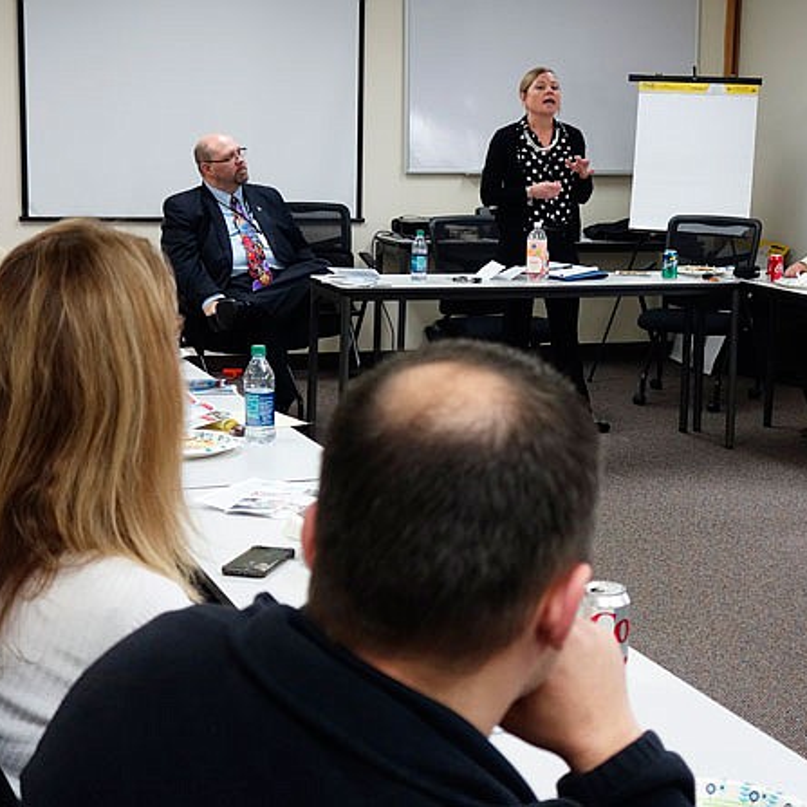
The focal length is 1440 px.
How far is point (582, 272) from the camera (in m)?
6.125
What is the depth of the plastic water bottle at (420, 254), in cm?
616.4
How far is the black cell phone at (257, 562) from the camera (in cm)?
222.5
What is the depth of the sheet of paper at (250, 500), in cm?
265.2
